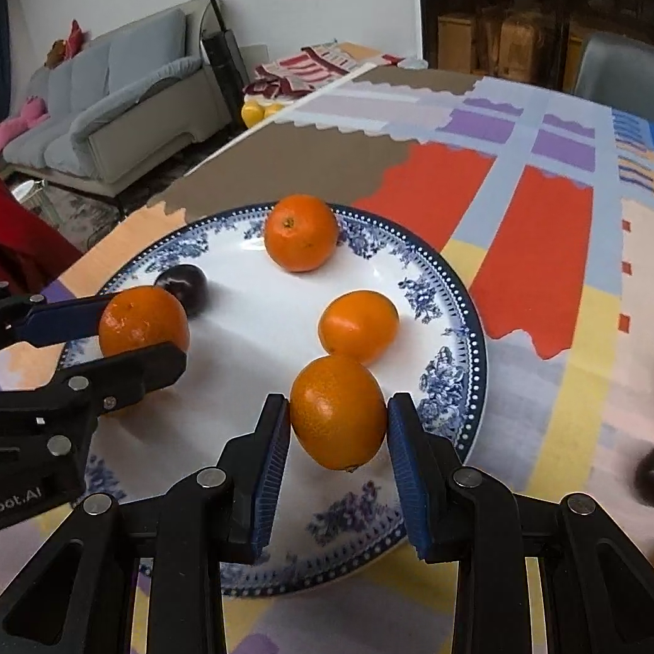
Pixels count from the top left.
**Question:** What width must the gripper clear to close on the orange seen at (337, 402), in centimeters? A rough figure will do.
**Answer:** Approximately 3 cm

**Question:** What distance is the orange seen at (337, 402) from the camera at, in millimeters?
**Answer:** Approximately 109 mm

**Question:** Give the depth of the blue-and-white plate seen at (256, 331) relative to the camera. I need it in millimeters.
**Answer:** Approximately 190 mm

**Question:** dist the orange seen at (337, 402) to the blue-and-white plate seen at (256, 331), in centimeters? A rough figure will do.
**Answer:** Approximately 9 cm

